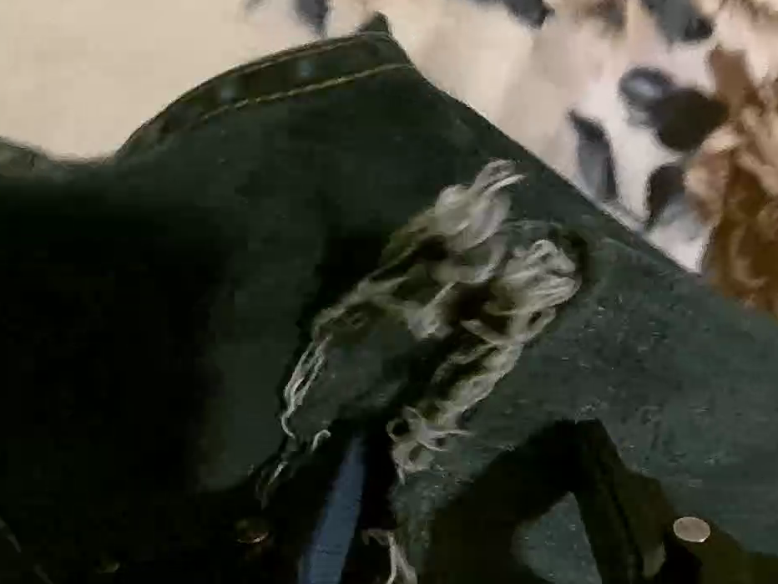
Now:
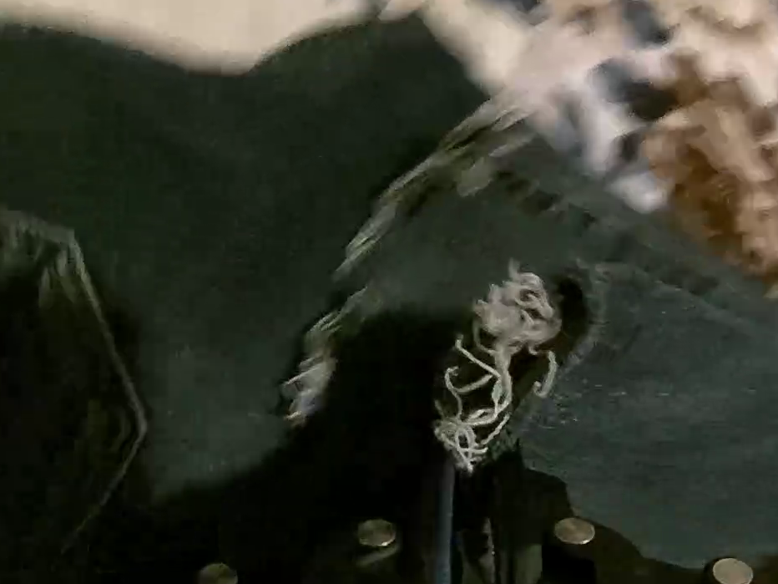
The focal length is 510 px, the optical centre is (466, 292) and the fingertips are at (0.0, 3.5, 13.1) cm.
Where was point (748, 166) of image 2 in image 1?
out of view
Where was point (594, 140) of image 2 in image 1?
[628, 177]
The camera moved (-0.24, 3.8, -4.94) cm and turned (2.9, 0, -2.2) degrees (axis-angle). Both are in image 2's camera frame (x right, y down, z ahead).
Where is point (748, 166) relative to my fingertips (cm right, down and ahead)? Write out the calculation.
Same point in image 1: out of view, so can't triangulate
Depth by eye ≈ 24.9 cm
Right of the camera ≈ 15.9 cm
Down from the camera ≈ -7.1 cm
From the fingertips = (right, down, depth) − fingertips = (15.9, -7.1, 24.9) − (0.0, 3.5, 13.1) = (15.9, -10.6, 11.8) cm
Between the fingers? no
